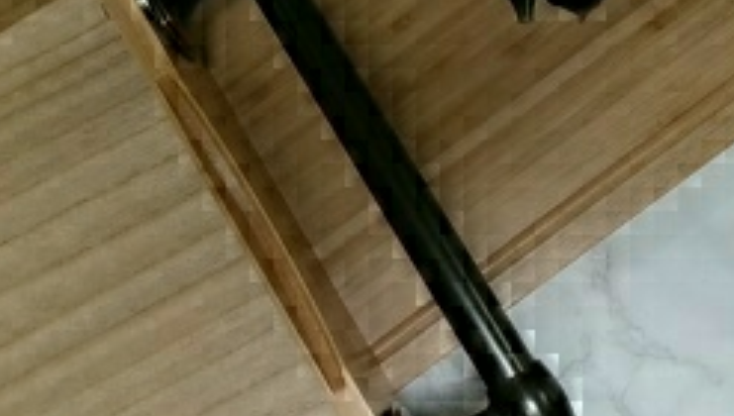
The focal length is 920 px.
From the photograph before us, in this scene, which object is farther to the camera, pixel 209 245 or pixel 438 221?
pixel 209 245

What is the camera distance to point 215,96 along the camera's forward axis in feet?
1.371

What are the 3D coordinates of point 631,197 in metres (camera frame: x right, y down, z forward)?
(0.121, -0.005, 0.421)

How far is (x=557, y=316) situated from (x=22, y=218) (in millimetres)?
262

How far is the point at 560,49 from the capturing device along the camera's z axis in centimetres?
43.0

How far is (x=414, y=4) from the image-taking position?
44.0 centimetres

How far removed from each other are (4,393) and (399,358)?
7.46 inches

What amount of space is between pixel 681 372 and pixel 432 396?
116mm

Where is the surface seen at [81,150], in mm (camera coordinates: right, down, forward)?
(-139, -28, 447)

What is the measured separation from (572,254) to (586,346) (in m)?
0.047

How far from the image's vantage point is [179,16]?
15.01 inches

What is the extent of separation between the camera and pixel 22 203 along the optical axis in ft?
1.470

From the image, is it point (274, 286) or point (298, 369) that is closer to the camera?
point (274, 286)

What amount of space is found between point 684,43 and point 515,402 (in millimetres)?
189

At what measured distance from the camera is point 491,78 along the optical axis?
0.433 metres

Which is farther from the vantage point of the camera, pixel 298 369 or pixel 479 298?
pixel 298 369

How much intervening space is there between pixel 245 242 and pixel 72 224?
5.39 inches

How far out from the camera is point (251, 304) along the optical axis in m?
0.435

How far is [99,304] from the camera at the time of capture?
441 millimetres

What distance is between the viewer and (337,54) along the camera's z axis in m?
0.382

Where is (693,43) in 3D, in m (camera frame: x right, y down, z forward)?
(0.151, -0.076, 0.423)
